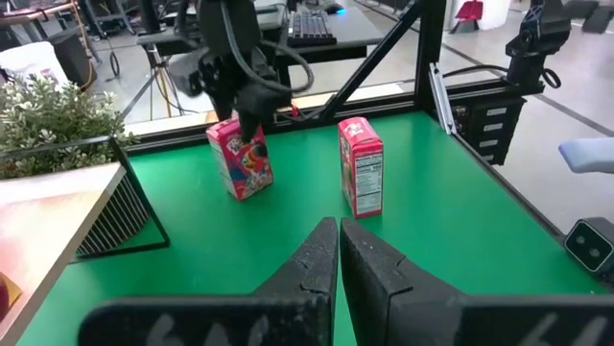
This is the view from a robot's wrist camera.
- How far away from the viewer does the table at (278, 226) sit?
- 0.457 m.
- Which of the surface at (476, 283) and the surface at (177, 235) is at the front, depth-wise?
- The surface at (476, 283).
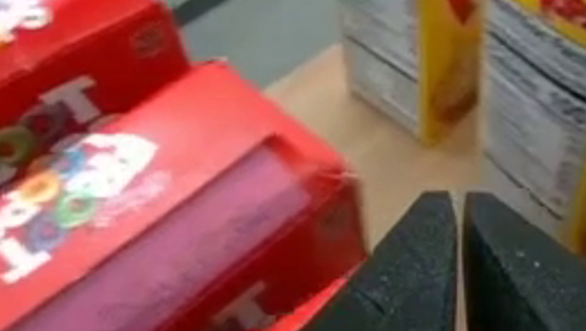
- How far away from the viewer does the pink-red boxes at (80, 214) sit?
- 0.117 m.
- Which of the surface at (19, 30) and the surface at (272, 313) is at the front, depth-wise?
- The surface at (272, 313).
